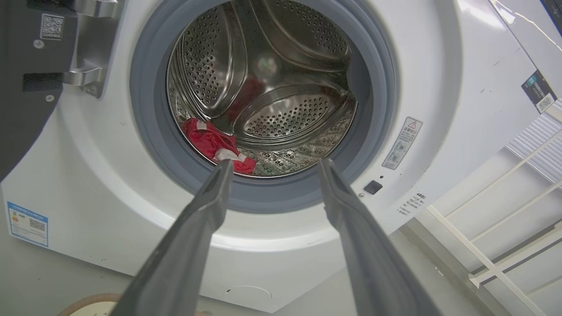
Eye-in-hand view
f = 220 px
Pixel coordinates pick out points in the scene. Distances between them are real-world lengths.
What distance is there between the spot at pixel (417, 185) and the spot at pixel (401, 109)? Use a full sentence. The direct distance between the spot at pixel (417, 185) and the spot at pixel (401, 109) works out to 12.6 centimetres.
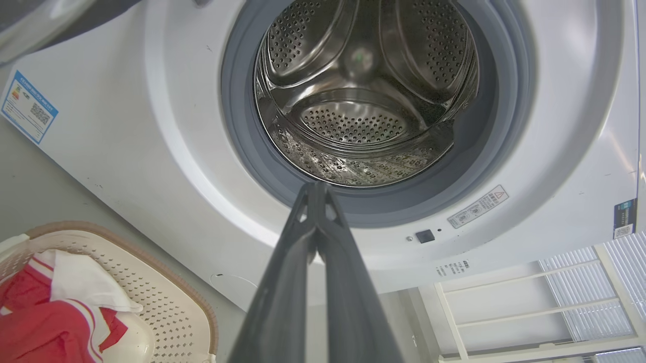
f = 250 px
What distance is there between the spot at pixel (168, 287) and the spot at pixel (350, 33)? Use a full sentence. The direct distance between the spot at pixel (168, 287) and the spot at pixel (350, 33) works out to 61.5 centimetres.
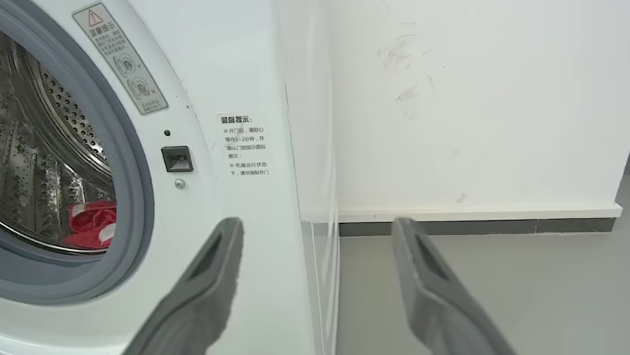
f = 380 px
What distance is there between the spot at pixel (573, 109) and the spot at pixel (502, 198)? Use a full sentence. The direct distance between the spot at pixel (573, 109) and the spot at pixel (502, 198) works out to 24.4 centimetres.
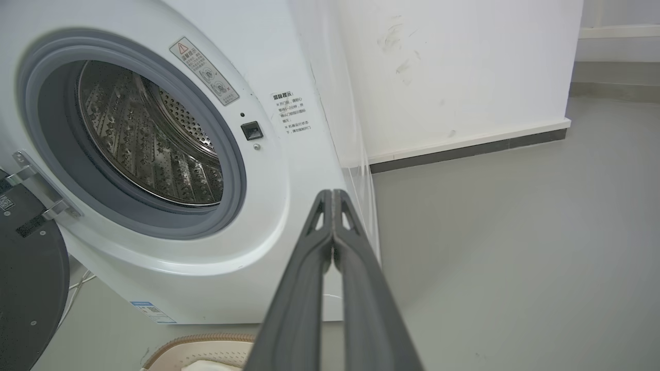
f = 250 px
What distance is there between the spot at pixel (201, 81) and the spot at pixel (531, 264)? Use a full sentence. The direct distance between the spot at pixel (201, 81) and the spot at pixel (531, 264) works out to 73.2 centimetres.
